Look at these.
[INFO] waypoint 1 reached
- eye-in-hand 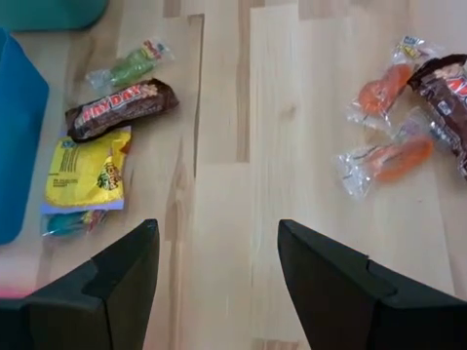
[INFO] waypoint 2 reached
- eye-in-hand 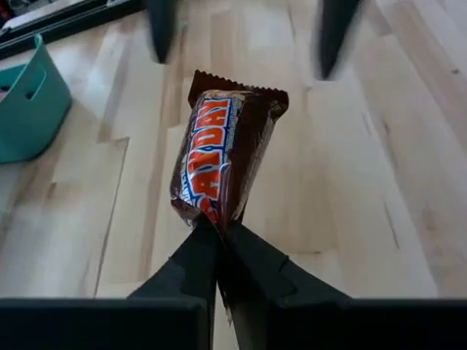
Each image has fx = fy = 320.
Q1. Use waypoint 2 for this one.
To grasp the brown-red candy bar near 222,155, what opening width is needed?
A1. 2.9 cm.

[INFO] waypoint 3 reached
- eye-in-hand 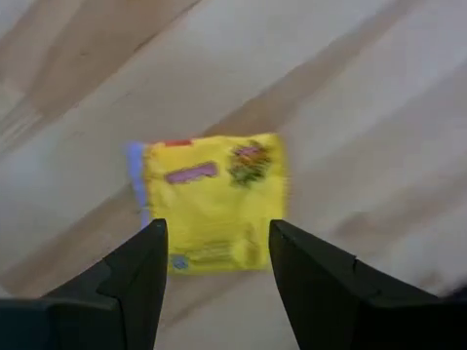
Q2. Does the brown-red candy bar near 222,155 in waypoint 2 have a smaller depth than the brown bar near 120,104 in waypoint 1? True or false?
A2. True.

